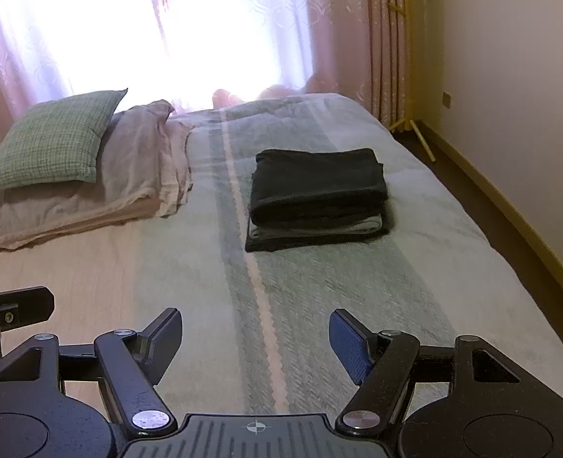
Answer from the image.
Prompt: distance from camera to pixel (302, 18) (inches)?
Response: 70.1 inches

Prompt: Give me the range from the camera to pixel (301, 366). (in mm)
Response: 539 millimetres

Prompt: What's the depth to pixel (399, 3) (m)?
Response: 1.831 metres

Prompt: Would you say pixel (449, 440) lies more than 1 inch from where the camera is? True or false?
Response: true

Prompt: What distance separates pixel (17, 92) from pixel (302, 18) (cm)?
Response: 166.7 centimetres

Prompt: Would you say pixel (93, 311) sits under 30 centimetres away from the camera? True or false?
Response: false

